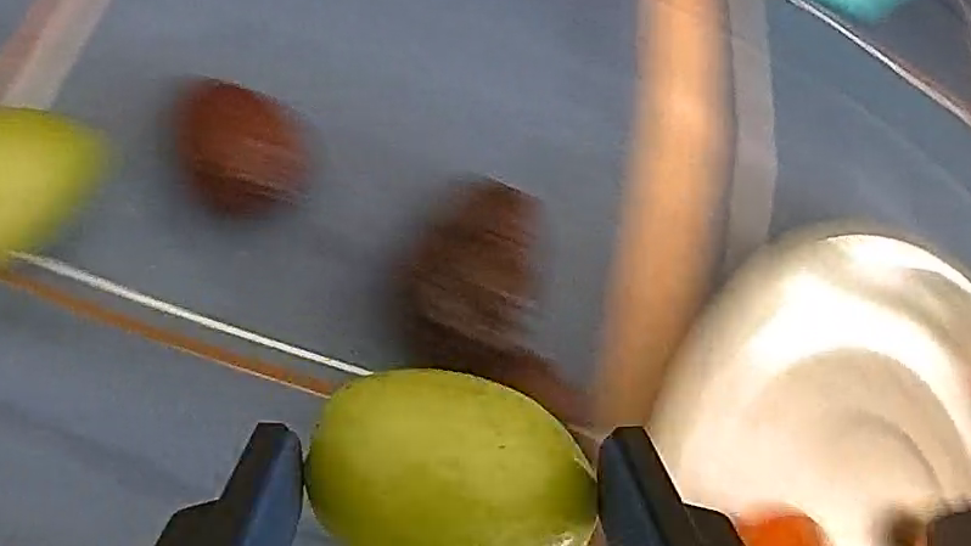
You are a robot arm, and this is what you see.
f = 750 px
Input: Should I tell a person facing the camera to turn to their left from the dark brown round fruit located at x=242, y=148 to find the green fruit located at x=452, y=483?
Output: yes
Input: If the image were flipped only top to bottom, which side of the green fruit located at x=452, y=483 would the dark brown round fruit located at x=242, y=148 be on, left or right?
Output: left
Input: Turn the image a quarter turn anticlockwise: which of the dark brown round fruit located at x=242, y=148 or the green fruit located at x=452, y=483 is then nearer the left-hand edge?
Output: the dark brown round fruit
Input: If pixels are streamed from the bottom row upward, does the dark brown round fruit located at x=242, y=148 arrive after the green fruit located at x=452, y=483?
Output: yes
